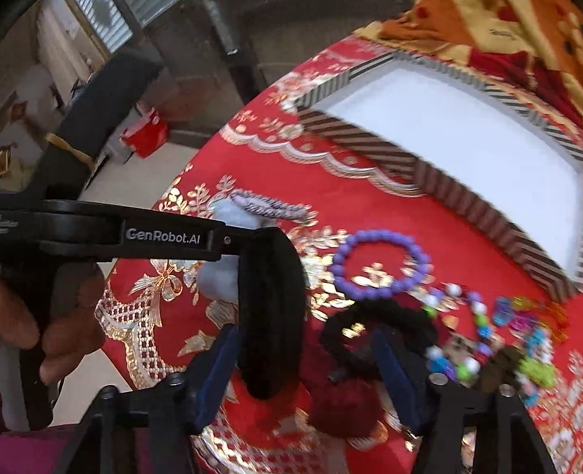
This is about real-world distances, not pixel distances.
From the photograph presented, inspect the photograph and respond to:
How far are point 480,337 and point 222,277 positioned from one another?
191 mm

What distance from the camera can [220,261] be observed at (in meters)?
0.172

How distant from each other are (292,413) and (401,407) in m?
0.107

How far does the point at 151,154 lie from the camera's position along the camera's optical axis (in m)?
2.007

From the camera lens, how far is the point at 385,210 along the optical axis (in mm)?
197

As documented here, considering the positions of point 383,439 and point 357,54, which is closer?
point 383,439

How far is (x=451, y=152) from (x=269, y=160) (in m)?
0.193

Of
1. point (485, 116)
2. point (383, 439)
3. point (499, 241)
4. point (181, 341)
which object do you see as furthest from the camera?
point (485, 116)

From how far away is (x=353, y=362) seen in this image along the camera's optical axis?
0.128 meters

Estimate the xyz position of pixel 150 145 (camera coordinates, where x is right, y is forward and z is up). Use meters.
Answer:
(-1.313, 1.961, 0.882)

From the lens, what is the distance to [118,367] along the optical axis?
7.50 inches

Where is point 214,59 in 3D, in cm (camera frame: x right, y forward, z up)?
(-37.4, 94.0, 86.4)

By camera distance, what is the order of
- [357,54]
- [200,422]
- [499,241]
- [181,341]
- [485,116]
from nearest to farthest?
[200,422] → [499,241] → [181,341] → [485,116] → [357,54]

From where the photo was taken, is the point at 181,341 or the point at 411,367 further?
the point at 181,341

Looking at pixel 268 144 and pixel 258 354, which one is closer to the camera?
pixel 258 354

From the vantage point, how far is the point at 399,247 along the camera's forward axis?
17.8cm

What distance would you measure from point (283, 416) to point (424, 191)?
21.3cm

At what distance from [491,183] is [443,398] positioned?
218 millimetres

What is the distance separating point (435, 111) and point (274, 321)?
11.60 inches

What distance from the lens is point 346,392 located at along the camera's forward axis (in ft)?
0.415

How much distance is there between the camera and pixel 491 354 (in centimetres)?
11.0

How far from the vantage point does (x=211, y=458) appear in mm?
128

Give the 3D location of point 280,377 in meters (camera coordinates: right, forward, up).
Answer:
(-0.007, 0.129, -0.081)
